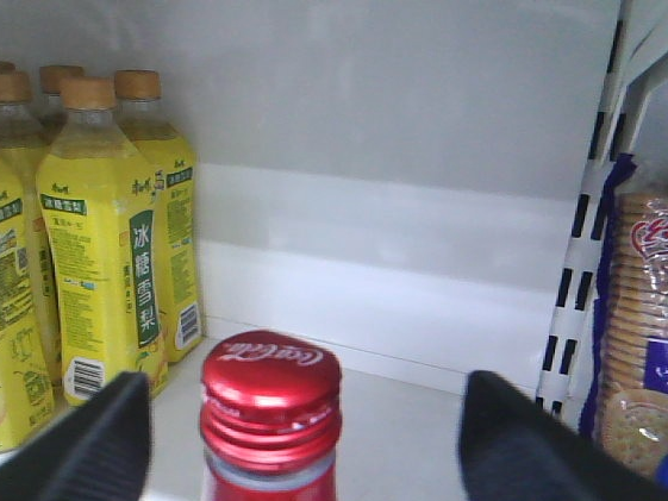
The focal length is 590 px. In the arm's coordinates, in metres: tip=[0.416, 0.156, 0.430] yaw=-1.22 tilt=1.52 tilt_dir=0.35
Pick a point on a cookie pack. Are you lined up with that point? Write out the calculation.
Cookie pack: pixel (647, 334)
Going straight down, the gripper lands at: (308, 417)
Offset right in the image ≈ 0.179 m
Offset up in the image ≈ 0.164 m
Image right, in the arm's axes = (cos(yaw), sin(yaw)) = (cos(-1.22), sin(-1.22)) = (0.344, -0.939)
Image up, in the arm's axes = (-sin(yaw), cos(yaw)) = (0.939, 0.344)
Move = offset right × image right + offset up × image up = 0.179 × (0.344, -0.939) + 0.164 × (0.939, 0.344) = (0.216, -0.112) m
Goal = tip + move = (0.416, 0.156) + (0.216, -0.112) = (0.632, 0.044) m
Length of the move = √(0.216² + (-0.112)²) = 0.243 m
Lined up (within 0.02 m)? 0.243 ≥ 0.02, so no
